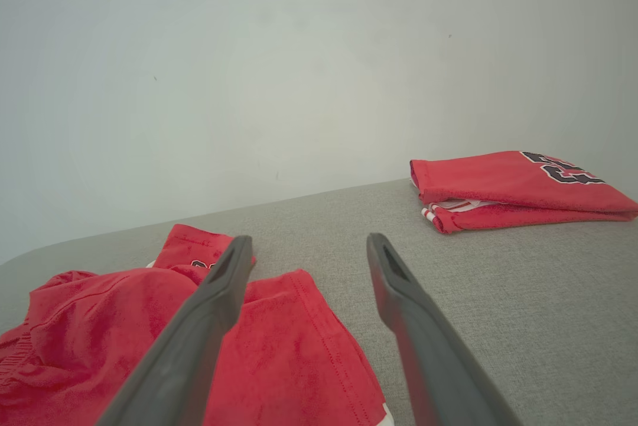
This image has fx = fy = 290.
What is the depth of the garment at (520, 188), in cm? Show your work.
Actual size ≈ 20.7 cm
Opposite edges: (419, 196), (605, 183)
Apparent size = √((605 - 419)² + (196 - 183)²) = 186 px
Depth = focal length · actual size / apparent size = 290 · 20.7 / 186 = 32.3 cm
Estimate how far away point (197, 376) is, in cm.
6.5
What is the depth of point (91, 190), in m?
0.691
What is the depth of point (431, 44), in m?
0.546
